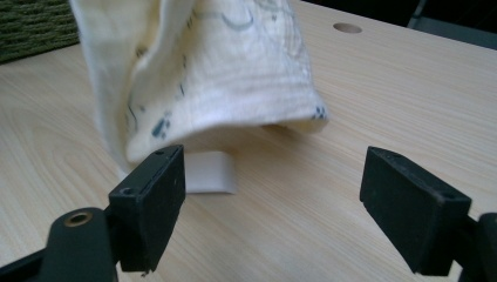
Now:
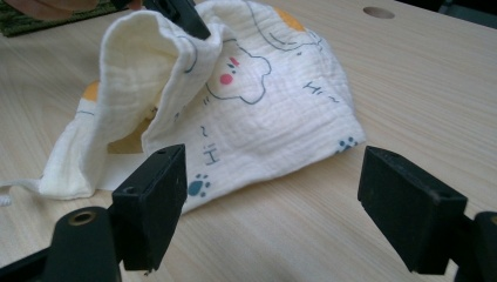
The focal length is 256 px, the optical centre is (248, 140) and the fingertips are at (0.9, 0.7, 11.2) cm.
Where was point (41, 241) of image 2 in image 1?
[32, 246]
